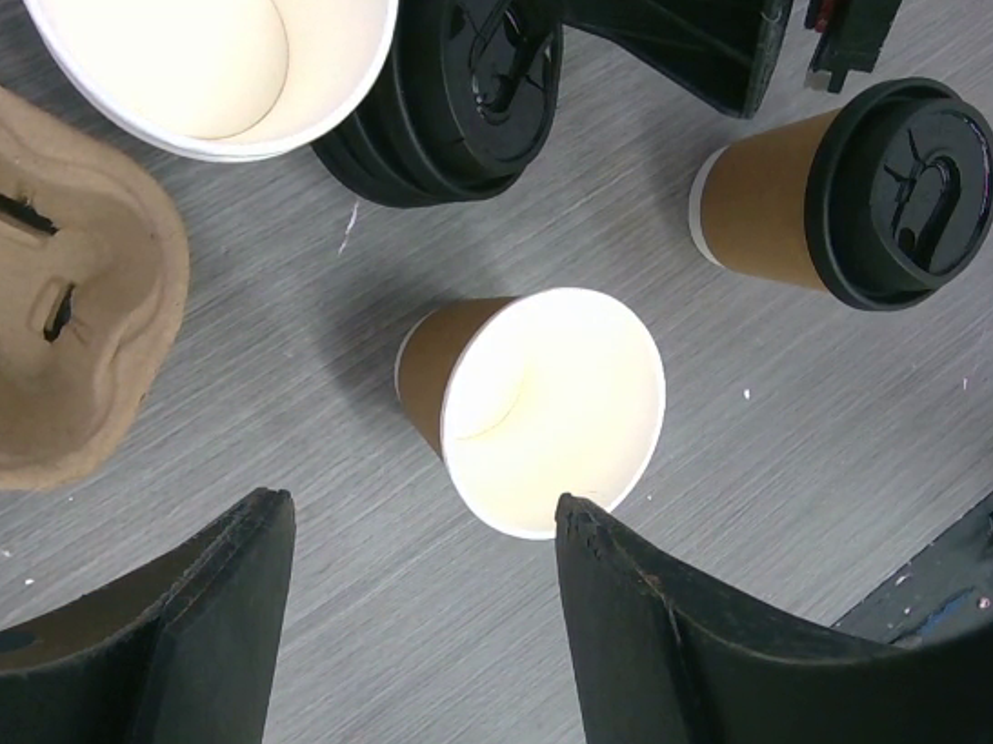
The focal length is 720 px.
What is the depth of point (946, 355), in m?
0.452
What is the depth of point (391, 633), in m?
0.347
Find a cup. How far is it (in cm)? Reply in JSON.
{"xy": [535, 393], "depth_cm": 32.3}
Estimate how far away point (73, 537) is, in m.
0.282
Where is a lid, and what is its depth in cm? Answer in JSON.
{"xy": [902, 182], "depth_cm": 26.6}
